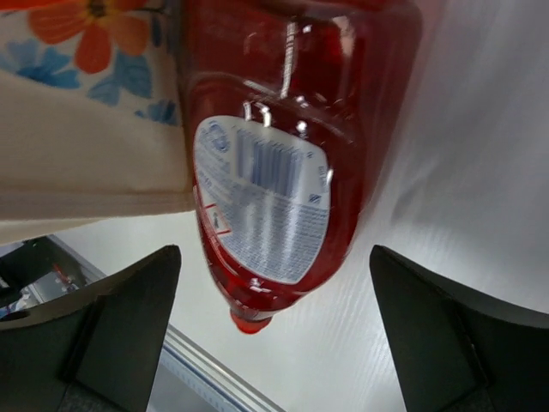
What's the 3D distance the red bottle at x=274, y=172 to the surface at x=216, y=395?

16.4 inches.

Tell me the distance between the surface at x=268, y=173 and the surface at x=463, y=21.

3.2 inches.

In this photo, does the surface at x=427, y=320 lie less than 6 inches from the point the shot was taken from? Answer yes or no.

Yes.

